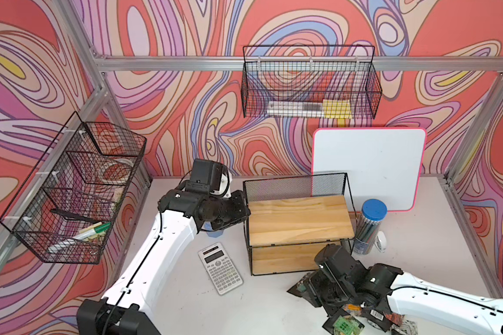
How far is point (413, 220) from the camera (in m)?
1.09
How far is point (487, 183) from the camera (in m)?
1.05
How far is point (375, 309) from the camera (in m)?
0.57
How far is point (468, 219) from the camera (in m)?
1.16
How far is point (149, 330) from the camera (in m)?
0.44
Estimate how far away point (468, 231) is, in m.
1.11
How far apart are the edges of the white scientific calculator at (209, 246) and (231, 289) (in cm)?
16.3
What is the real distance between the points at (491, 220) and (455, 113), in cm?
37.0
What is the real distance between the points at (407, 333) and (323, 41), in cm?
83.0
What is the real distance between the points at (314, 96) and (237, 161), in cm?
37.9
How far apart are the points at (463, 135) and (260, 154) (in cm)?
73.0
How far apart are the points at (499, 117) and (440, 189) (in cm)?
30.8
